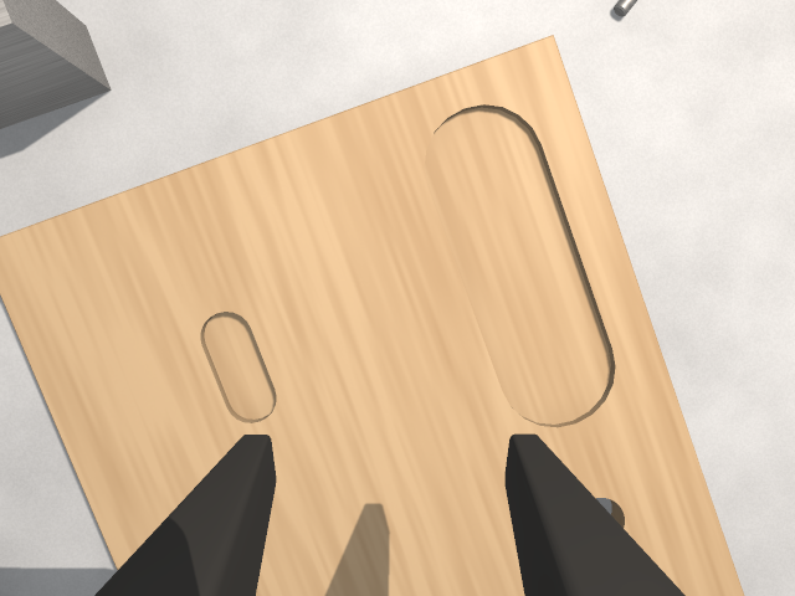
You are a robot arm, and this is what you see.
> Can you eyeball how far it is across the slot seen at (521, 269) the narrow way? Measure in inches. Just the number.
1.5
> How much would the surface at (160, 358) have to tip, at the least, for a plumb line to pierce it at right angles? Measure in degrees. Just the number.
0
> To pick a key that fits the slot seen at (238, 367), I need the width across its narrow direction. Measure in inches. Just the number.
0.6
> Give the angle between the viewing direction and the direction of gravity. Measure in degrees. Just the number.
4
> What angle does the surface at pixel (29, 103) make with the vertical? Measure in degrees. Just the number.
0
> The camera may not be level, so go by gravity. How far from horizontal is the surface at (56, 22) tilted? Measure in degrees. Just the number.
90
